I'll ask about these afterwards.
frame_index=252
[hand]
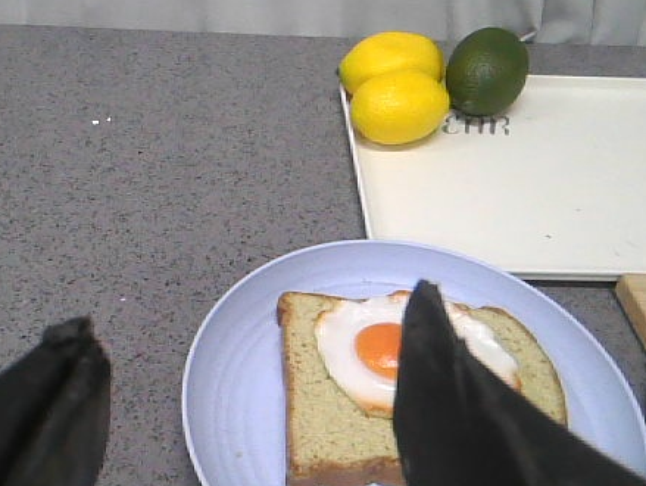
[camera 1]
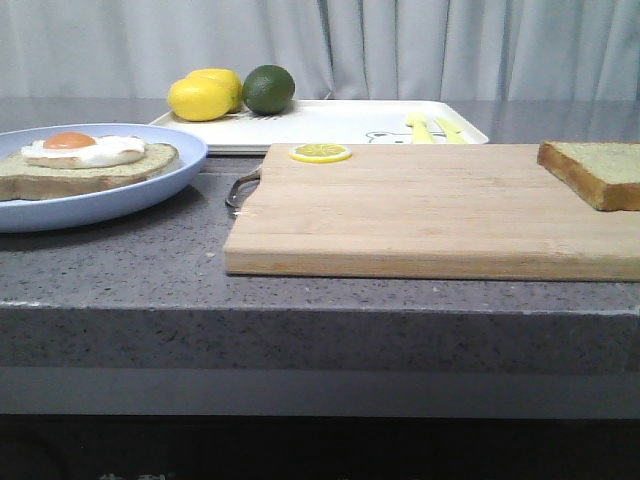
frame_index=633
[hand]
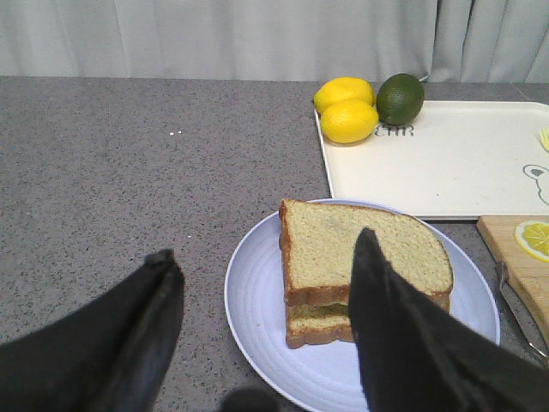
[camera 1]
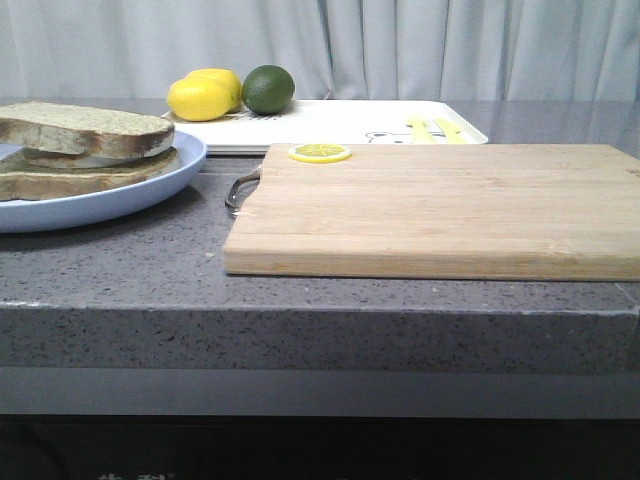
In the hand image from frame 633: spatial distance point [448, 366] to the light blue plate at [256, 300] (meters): 0.311
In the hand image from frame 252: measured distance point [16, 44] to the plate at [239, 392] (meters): 0.470
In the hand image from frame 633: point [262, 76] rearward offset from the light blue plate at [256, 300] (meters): 0.369
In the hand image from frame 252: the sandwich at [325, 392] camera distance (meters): 0.367
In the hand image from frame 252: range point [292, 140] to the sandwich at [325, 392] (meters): 0.272
